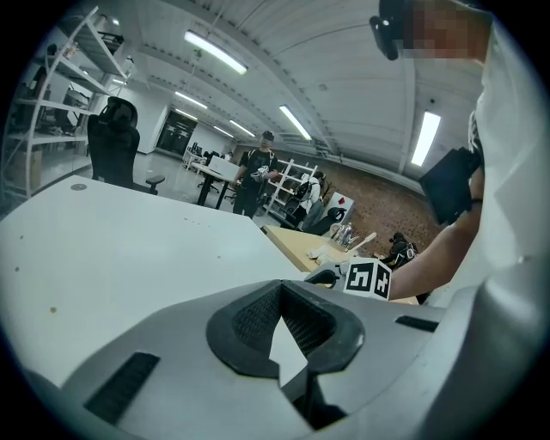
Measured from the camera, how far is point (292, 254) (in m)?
0.54

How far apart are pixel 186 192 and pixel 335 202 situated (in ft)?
11.50

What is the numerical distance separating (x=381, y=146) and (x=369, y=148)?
1.200ft

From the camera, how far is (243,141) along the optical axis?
497.7 centimetres

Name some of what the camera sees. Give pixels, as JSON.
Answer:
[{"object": "standing person", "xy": [257, 171]}, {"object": "office chair", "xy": [116, 142]}]

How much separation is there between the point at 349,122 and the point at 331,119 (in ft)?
1.37

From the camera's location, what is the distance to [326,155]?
3.62 m

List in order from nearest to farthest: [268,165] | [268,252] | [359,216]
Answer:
[268,252]
[268,165]
[359,216]

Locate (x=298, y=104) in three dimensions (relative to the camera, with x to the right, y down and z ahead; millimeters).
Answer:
(410, -2300, 2123)

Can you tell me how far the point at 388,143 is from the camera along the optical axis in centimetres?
194.8

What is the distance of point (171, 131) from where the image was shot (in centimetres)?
407.6

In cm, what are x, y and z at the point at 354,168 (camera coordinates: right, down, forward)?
(222.6, -143.3, 336.0)

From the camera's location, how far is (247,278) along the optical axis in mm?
278

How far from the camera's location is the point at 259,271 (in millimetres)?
322

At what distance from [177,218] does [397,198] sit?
398.7 cm

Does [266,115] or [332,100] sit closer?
[332,100]

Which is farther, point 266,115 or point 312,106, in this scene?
point 266,115

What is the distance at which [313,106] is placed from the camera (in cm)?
219.6
